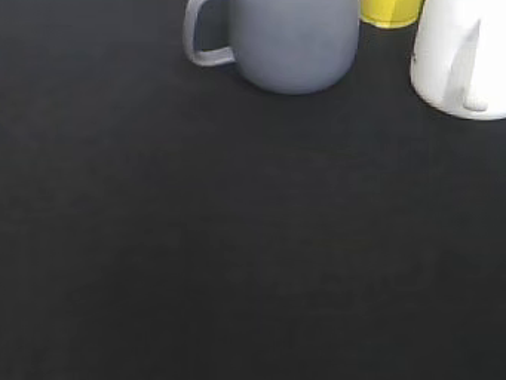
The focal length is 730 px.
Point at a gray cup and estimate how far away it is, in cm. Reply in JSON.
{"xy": [294, 28], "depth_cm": 45.0}
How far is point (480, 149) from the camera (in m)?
0.448
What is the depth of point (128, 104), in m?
0.482
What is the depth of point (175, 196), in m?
0.420
